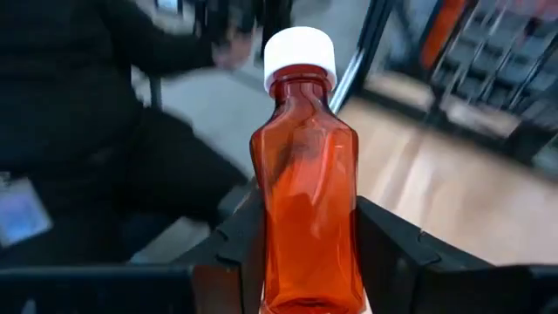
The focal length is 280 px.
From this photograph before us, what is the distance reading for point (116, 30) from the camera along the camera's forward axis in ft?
1.79

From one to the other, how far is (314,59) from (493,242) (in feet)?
1.50

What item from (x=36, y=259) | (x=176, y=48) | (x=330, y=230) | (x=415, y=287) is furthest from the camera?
(x=176, y=48)

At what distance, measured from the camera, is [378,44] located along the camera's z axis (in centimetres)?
57.7

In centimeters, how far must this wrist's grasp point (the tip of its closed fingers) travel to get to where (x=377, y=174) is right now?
40.4

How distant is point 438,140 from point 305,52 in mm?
552

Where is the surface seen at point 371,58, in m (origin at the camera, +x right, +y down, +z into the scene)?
(0.192, -0.210, 0.590)

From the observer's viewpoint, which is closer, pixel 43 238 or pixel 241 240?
pixel 241 240

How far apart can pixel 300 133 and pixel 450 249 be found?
0.05 m

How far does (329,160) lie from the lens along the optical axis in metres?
0.09

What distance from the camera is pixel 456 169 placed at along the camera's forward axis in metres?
0.51

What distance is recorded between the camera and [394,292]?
70 millimetres

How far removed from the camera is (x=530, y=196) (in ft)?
1.57

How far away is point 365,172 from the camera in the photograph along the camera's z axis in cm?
48.2

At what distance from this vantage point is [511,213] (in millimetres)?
451

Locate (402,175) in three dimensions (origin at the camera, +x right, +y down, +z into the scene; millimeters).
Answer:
(210, 30, 486)

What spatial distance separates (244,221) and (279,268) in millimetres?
19

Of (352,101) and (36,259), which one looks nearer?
(36,259)

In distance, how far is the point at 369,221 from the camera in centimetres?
8.3

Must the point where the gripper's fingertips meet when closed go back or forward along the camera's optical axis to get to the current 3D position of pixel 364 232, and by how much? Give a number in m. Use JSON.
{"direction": "back", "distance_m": 0.023}

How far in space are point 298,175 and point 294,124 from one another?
0.059ft

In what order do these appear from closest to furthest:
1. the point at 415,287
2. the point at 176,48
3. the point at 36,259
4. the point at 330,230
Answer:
the point at 415,287, the point at 330,230, the point at 36,259, the point at 176,48

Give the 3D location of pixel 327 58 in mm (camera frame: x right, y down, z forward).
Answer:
(17, -37, 105)

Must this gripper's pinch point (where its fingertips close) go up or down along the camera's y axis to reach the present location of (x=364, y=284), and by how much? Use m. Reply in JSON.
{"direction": "down", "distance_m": 0.021}

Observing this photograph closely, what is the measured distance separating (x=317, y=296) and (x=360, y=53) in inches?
22.69

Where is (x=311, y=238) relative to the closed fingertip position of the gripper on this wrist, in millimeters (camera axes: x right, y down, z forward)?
(-1, 6, -24)
